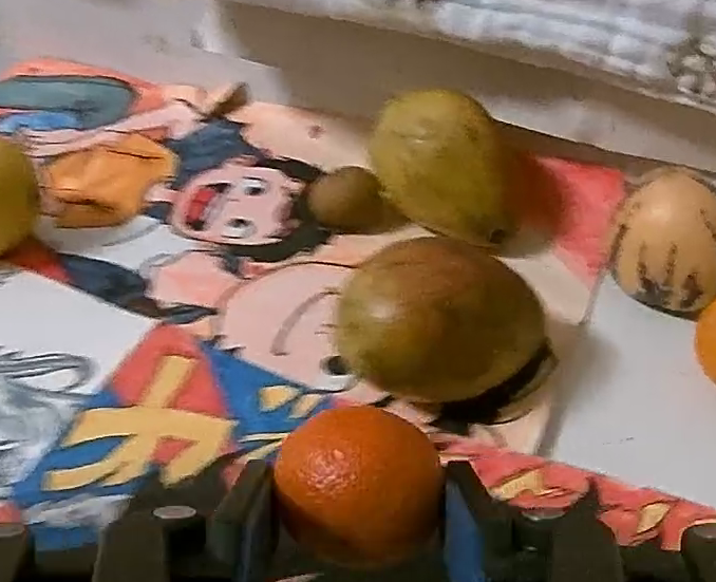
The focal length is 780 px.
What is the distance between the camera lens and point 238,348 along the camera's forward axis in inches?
10.94

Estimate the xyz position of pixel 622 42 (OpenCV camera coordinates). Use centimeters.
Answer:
(9.9, -9.3, 27.4)

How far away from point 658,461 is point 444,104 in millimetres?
158

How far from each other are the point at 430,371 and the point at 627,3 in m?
0.155

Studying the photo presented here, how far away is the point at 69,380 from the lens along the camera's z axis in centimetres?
26.2

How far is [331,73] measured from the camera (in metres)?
0.364

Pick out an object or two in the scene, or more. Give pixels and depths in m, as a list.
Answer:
- cartoon mat [97, 399]: 0.250 m
- orange [358, 486]: 0.132 m

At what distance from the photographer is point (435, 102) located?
30.6 centimetres

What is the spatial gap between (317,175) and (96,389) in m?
0.154

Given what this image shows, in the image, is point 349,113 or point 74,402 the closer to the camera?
point 74,402

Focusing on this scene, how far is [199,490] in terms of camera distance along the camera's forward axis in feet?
0.754

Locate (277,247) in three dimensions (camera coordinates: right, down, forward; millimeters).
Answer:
(-33, -18, 325)

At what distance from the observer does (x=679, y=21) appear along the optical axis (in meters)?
0.259

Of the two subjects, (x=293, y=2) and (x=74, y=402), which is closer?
(x=74, y=402)

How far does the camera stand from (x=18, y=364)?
0.877ft

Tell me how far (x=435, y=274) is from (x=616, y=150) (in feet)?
0.439

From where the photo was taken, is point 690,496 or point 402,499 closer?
point 402,499

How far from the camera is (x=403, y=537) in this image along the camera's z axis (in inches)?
5.26
